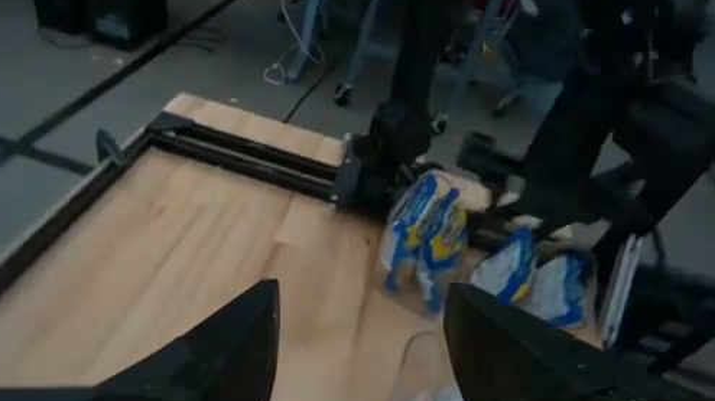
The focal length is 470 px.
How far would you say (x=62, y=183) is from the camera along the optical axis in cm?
177.4

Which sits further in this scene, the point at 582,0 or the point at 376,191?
the point at 376,191

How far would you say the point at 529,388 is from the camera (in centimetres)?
7.2

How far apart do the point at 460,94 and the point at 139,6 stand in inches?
80.55

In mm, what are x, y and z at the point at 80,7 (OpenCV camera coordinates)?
(-1655, -1152, 2718)

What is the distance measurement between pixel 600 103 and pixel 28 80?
8.767 feet

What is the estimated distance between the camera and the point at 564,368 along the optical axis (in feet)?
0.217

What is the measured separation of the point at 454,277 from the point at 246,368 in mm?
580

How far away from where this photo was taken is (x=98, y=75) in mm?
2447

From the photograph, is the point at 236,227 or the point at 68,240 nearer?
the point at 68,240

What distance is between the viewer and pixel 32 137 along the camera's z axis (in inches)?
76.39

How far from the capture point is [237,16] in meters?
3.503

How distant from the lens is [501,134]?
121.43 inches

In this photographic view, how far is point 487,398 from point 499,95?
373.0 centimetres

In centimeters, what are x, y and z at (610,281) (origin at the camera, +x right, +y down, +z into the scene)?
(36.7, 11.9, 69.6)

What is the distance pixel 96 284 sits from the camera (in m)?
0.521

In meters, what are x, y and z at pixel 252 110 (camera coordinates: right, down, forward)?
(-0.581, -0.494, 2.559)

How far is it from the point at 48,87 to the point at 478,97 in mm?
2711

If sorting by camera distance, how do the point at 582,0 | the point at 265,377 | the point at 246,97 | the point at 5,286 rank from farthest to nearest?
the point at 246,97 → the point at 5,286 → the point at 582,0 → the point at 265,377

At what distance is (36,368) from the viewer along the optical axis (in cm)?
43.0

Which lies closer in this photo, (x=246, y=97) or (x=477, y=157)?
(x=477, y=157)

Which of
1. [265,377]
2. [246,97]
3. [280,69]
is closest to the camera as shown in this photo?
[265,377]

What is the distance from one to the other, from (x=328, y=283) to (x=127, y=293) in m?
0.248
